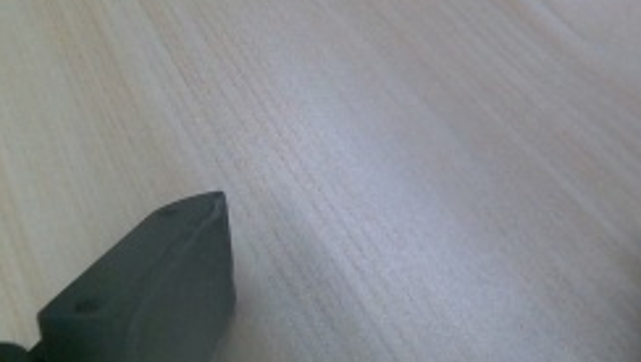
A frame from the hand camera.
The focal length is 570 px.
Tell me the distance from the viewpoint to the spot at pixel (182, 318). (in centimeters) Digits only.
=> 7.7
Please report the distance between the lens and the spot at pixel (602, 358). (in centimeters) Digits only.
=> 9.2
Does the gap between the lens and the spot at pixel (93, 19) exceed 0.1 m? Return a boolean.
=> True
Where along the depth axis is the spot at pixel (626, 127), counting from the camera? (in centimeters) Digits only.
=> 11.4
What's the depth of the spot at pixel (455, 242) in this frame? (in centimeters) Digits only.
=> 10.6
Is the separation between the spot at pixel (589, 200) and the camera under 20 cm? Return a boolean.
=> True
